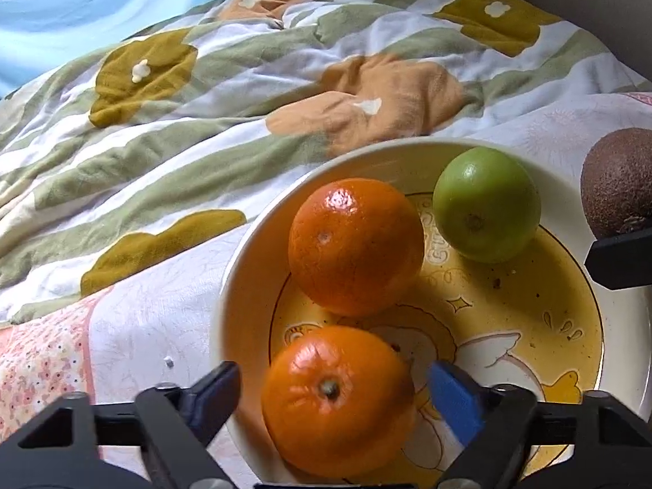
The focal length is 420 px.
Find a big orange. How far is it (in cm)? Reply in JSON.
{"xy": [336, 397], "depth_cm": 13.8}
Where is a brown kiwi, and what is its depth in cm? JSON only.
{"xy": [637, 181], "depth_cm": 10.4}
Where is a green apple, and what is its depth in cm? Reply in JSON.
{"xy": [487, 206], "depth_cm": 17.1}
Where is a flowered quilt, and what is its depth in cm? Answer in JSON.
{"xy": [139, 153], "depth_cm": 59.5}
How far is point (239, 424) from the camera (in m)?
0.15
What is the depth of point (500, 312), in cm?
18.8
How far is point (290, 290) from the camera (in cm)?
21.2
